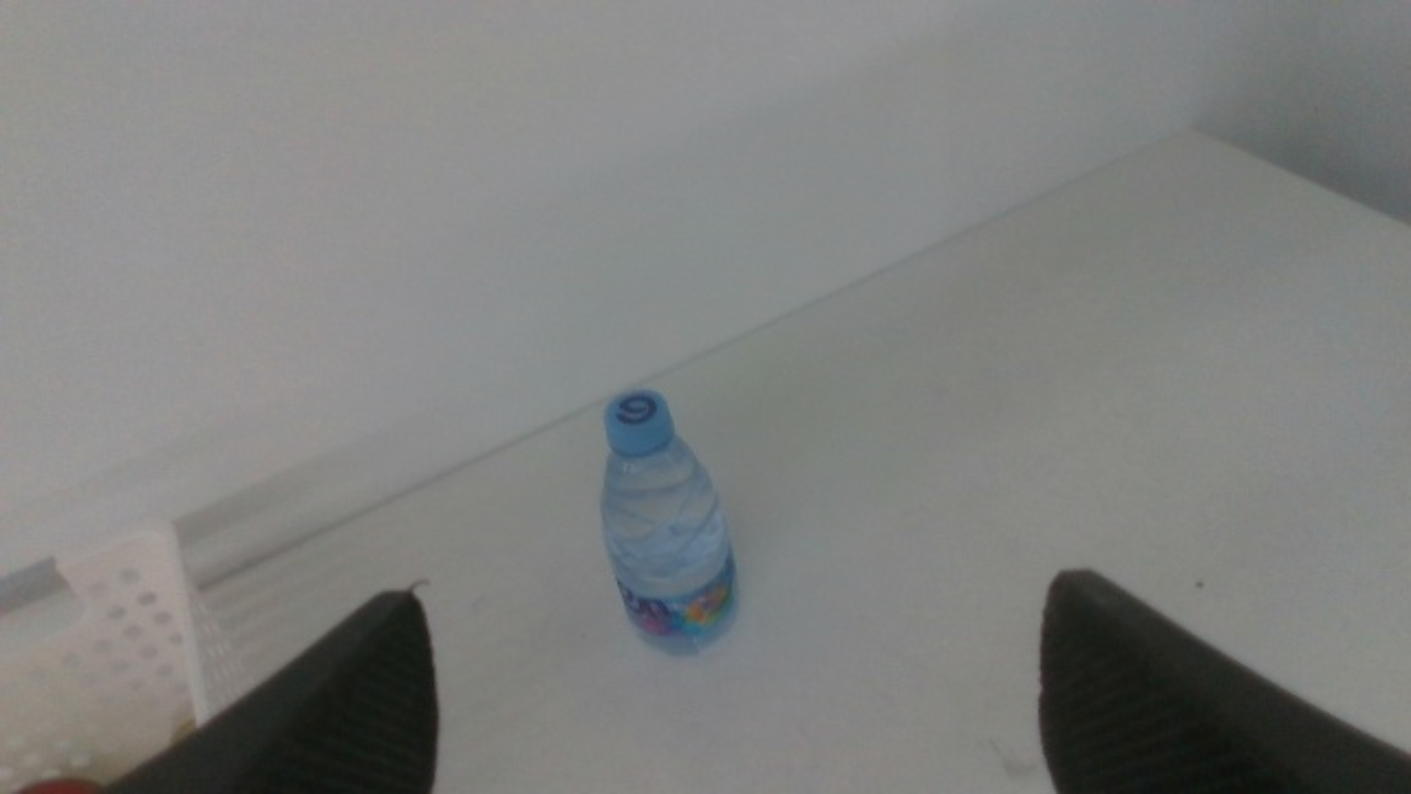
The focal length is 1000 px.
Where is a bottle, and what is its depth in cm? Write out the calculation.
Position in the image: (664, 519)
Opposite edges: (606, 536), (719, 507)
Apparent size = √((719 - 606)² + (536 - 507)²) = 117 px
Physical size ≈ 5.9 cm
Distance from the camera = focal length × physical size / apparent size = 1000 × 5.9 / 117 = 50.4 cm
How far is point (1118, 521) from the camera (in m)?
0.576
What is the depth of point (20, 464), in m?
0.543
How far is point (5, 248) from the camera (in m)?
0.477
